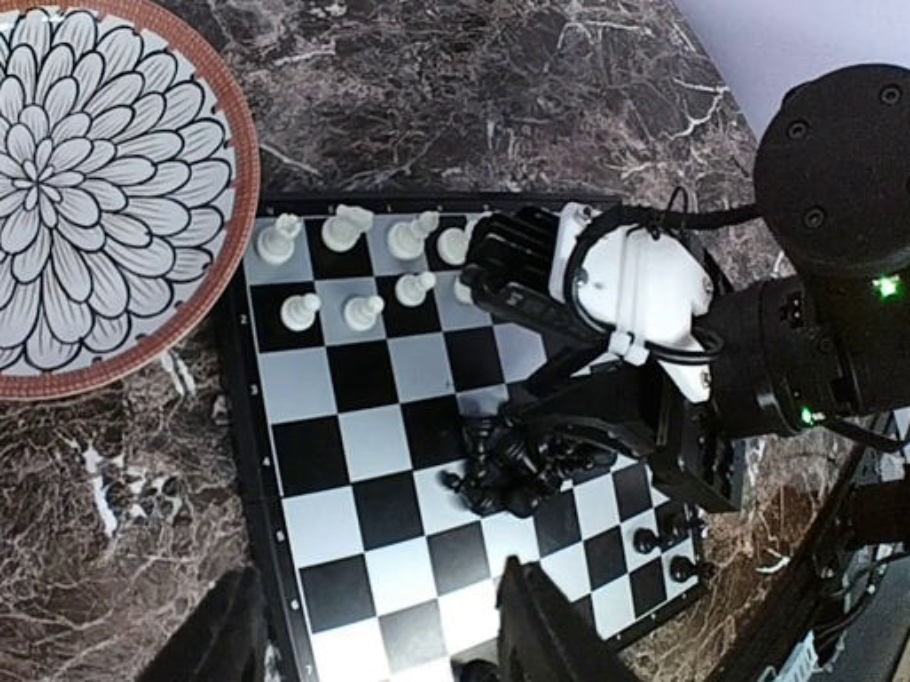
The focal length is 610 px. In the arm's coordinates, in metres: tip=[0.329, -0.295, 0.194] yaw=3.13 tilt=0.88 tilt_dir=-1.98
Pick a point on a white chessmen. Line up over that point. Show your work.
White chessmen: pixel (341, 229)
Where the gripper would land: (208, 534)
Gap right in the image ≈ 0.050 m
Gap up in the image ≈ 0.140 m
Image right, in the arm's axes = (cos(yaw), sin(yaw)) = (cos(3.13), sin(3.13)) = (-1.000, 0.012)
Image up, in the arm's axes = (-sin(yaw), cos(yaw)) = (-0.012, -1.000)
Move = gap right · image right + gap up · image up = 0.050 · (-1.000, 0.012) + 0.140 · (-0.012, -1.000) = (-0.052, -0.139) m
Goal = tip + move = (0.329, -0.295) + (-0.052, -0.139) = (0.277, -0.434) m
Length of the move = √((-0.052)² + (-0.139)²) = 0.148 m
Lined up already (within 0.02 m)? 0.148 ≥ 0.02, so no
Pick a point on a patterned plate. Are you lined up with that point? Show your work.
Patterned plate: pixel (38, 171)
Where the gripper would land: (208, 534)
Gap right in the image ≈ -0.095 m
Gap up in the image ≈ 0.156 m
Image right, in the arm's axes = (cos(yaw), sin(yaw)) = (cos(3.13), sin(3.13)) = (-1.000, 0.012)
Image up, in the arm's axes = (-sin(yaw), cos(yaw)) = (-0.012, -1.000)
Move = gap right · image right + gap up · image up = -0.095 · (-1.000, 0.012) + 0.156 · (-0.012, -1.000) = (0.093, -0.157) m
Goal = tip + move = (0.329, -0.295) + (0.093, -0.157) = (0.422, -0.452) m
Length of the move = √(0.093² + (-0.157)²) = 0.182 m
Lined up (within 0.02 m)? 0.182 ≥ 0.02, so no
